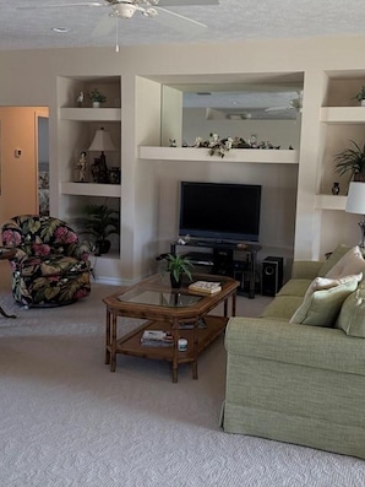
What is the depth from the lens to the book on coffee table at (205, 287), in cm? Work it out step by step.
Opposite edges: (188, 285), (221, 289)
True size parallel to the image plane ≈ 26.0 cm
Apparent size = √((221 − 188)² + (289 − 285)²) = 33 px
Focal length ≈ 530 px
Distance = focal length × true size / apparent size = 530 × 26.0 / 33 = 417.6 cm
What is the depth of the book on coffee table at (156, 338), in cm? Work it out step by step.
Opposite edges: (140, 338), (172, 338)
True size parallel to the image plane ≈ 23.3 cm
Apparent size = 172 − 140 = 32 px
Distance = focal length × true size / apparent size = 530 × 23.3 / 32 = 385.9 cm
